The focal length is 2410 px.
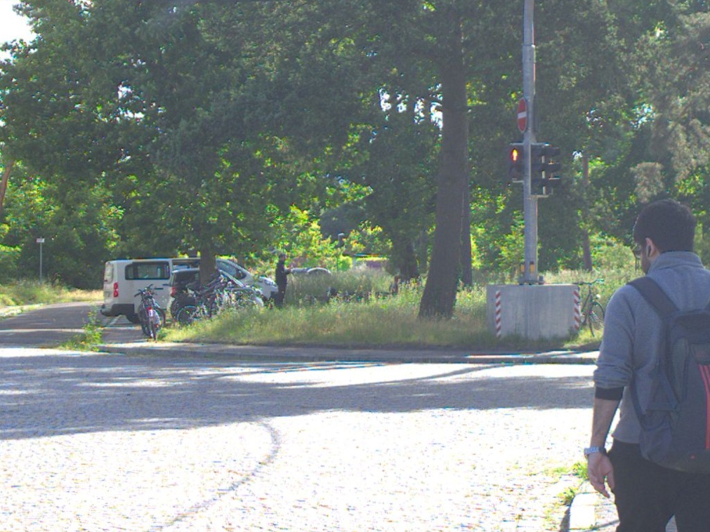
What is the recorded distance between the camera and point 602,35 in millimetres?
43589

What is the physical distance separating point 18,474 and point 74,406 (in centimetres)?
802

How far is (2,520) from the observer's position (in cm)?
1437

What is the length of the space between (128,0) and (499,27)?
57.9 ft

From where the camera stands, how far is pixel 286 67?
48.3m

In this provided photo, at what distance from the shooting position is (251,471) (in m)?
17.5

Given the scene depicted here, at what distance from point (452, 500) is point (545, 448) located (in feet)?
13.7

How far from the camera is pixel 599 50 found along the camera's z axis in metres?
43.4

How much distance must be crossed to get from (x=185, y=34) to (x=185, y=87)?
1.49m

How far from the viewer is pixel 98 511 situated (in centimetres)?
1481

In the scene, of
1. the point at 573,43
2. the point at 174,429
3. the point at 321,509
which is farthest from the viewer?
the point at 573,43

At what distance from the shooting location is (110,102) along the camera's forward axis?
6066 centimetres

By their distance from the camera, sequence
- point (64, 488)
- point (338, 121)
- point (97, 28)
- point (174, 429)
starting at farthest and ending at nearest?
point (97, 28)
point (338, 121)
point (174, 429)
point (64, 488)

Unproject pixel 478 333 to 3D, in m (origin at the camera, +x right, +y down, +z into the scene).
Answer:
(2.11, 1.13, 41.10)

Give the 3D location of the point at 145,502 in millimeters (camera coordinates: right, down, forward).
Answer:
(-1348, 1513, 15400)

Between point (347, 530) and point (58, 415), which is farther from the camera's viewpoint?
point (58, 415)

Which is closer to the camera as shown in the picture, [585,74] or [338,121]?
[585,74]

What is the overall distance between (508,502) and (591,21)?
1279 inches

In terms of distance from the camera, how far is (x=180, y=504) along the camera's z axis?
15.2 meters

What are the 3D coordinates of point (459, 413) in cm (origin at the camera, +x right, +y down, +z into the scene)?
(106, 148, 2441)

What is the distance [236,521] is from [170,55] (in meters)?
44.5

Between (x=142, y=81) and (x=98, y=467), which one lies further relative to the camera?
(x=142, y=81)

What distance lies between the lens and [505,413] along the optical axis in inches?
963
